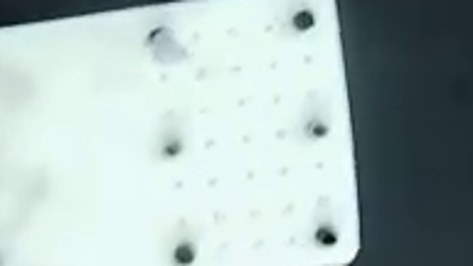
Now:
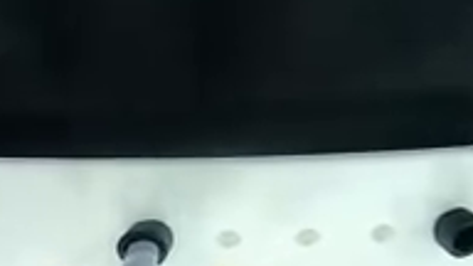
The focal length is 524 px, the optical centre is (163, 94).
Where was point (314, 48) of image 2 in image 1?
out of view
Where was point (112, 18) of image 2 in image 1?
out of view
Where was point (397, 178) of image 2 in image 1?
[272, 2]
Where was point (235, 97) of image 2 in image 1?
out of view
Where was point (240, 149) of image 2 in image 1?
out of view
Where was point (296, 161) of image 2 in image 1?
out of view
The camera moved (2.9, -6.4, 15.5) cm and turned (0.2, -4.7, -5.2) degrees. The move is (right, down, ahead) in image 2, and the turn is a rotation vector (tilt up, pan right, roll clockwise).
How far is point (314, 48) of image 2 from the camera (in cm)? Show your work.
Match in image 1: out of view, so can't triangulate
Estimated depth: about 13.0 cm
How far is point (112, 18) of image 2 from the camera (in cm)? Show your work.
Match in image 1: out of view, so can't triangulate
Estimated depth: about 13.9 cm
